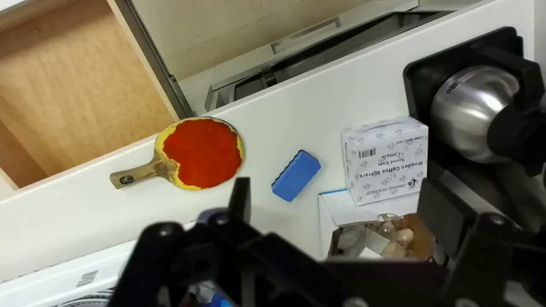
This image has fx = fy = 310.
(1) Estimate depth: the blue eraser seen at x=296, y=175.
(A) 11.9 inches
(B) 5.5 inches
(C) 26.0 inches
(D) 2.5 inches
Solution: C
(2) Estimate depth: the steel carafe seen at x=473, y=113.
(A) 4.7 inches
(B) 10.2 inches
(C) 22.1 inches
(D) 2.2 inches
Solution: C
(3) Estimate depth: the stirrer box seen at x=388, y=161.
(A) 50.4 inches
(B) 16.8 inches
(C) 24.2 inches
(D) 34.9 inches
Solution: C
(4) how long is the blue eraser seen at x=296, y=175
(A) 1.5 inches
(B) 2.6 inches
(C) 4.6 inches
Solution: C
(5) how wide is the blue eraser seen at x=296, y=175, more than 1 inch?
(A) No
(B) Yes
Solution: B
